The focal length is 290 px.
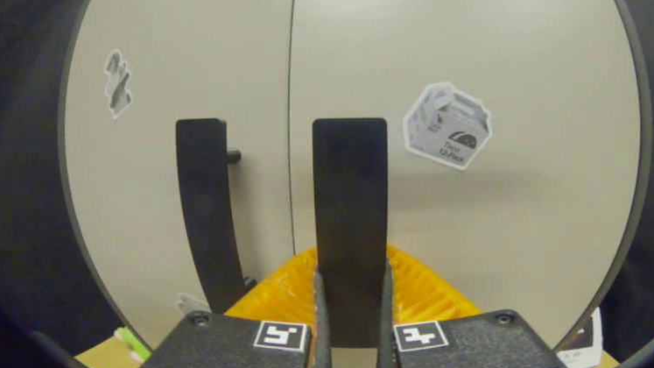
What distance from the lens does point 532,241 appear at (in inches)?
5.47

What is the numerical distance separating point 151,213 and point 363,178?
0.538 feet

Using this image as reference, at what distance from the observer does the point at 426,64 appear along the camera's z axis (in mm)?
128

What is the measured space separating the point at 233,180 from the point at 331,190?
0.075 m

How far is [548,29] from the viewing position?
0.344 ft

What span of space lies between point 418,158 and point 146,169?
18.0 centimetres

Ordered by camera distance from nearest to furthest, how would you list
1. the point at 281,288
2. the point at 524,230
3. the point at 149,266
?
the point at 281,288 → the point at 524,230 → the point at 149,266

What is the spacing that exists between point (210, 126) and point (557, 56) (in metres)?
0.199

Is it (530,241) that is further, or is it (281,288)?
(530,241)

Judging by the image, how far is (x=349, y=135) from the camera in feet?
0.350

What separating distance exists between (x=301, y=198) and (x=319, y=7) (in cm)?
12.5

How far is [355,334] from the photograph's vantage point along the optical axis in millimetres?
131

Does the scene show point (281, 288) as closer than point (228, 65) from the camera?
Yes

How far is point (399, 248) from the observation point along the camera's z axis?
0.506 ft

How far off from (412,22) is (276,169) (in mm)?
120

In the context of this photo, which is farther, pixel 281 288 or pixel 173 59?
pixel 173 59

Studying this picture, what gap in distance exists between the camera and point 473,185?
138mm

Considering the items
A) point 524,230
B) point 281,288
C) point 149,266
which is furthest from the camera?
point 149,266

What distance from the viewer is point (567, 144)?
0.120 metres

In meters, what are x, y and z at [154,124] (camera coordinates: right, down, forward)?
(-0.120, -0.040, 0.163)

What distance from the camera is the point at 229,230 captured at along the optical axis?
132 mm

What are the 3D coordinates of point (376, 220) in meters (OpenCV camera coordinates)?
(0.020, 0.017, 0.114)

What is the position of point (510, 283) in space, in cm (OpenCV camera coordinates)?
(11.8, 8.2, 14.8)
